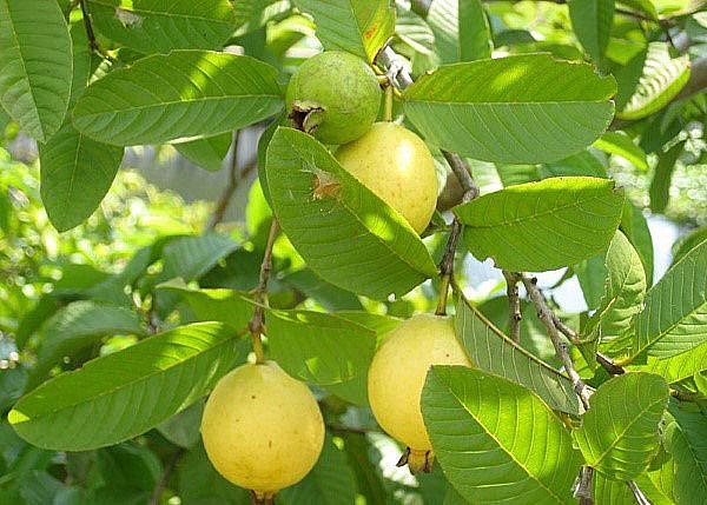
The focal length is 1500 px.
Could you estimate how far the fruit stem at (262,296) is from the camera in millimeters? Just the number.
761
Could you estimate how far the green guava at (334,97) is from the camera in millimeters? Just the number.
672
With the gripper opened to 30 mm, will the green guava at (334,97) fit between the fingers?
No.
Give me the longest visible dimension of the fruit stem at (262,296). In millimeters, please. Just the number.
74
